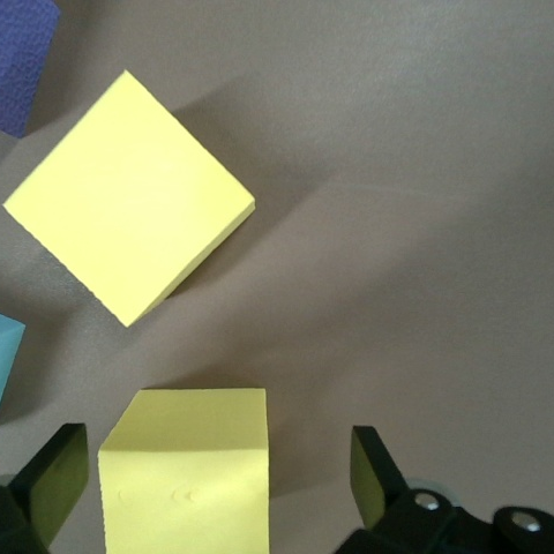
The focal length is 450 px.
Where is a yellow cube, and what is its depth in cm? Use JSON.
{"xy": [185, 473], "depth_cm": 15.8}
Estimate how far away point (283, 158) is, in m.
0.20
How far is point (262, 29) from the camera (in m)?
0.20
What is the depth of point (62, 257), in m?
0.15
